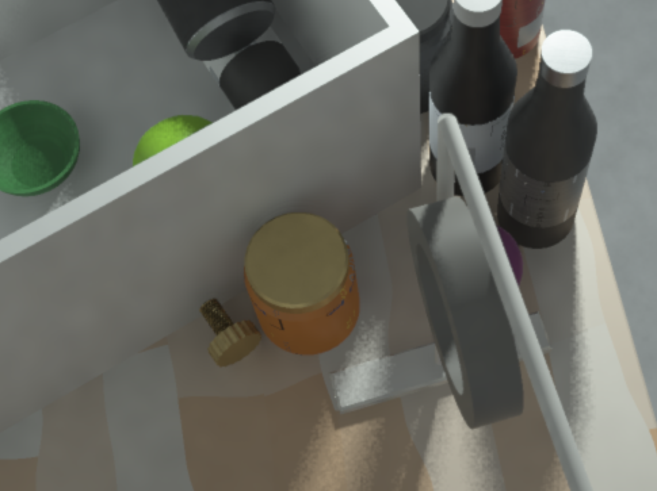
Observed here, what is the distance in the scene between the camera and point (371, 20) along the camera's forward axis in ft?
2.522

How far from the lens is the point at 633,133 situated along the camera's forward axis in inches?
73.51

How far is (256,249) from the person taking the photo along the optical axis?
819 mm

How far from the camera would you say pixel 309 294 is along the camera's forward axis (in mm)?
804

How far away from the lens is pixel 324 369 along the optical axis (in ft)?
2.907

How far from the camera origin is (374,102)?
2.561 ft

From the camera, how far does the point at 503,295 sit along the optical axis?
0.508 meters

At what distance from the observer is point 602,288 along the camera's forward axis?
89.4cm
